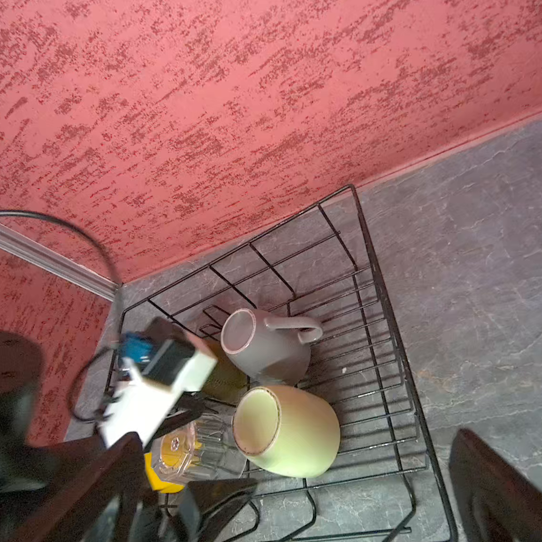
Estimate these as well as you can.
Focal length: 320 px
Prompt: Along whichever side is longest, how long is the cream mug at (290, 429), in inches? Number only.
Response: 4.8

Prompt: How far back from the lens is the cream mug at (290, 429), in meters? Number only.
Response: 0.298

